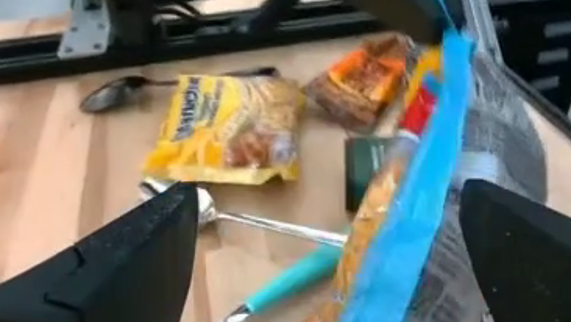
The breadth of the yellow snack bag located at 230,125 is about 4.3in.
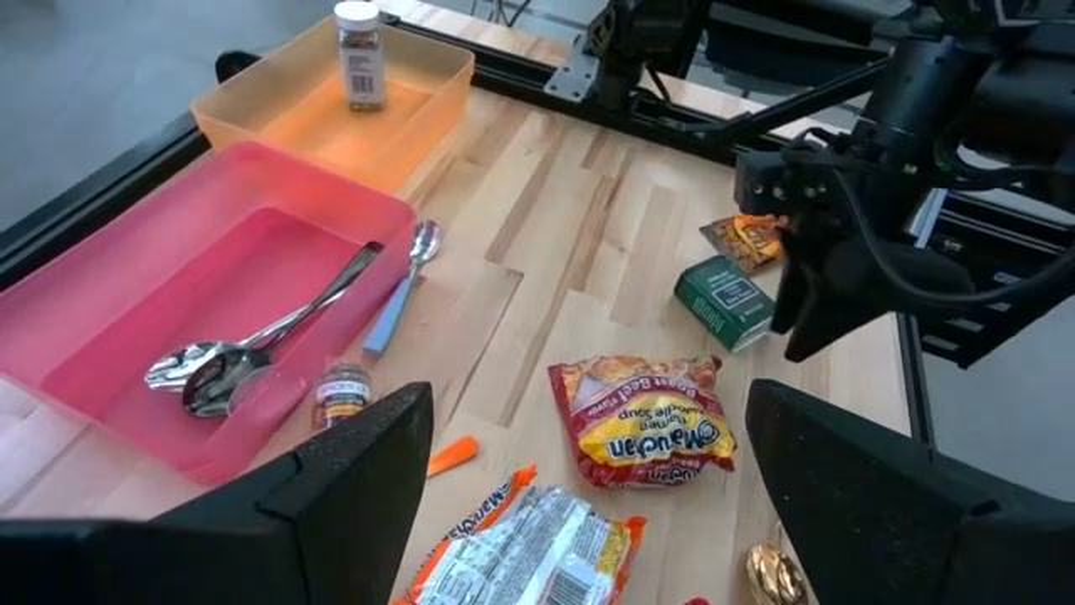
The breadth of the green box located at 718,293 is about 2.4in.
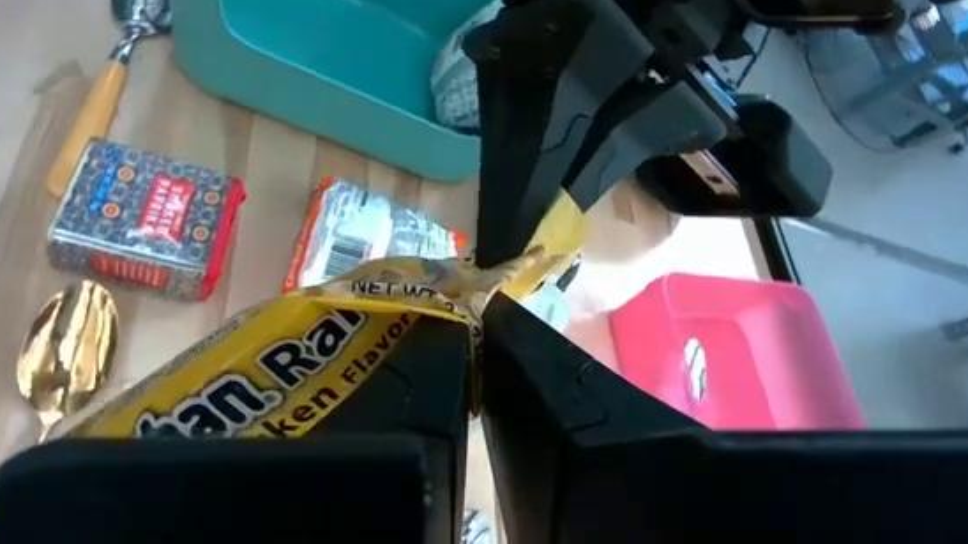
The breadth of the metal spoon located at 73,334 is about 1.6in.
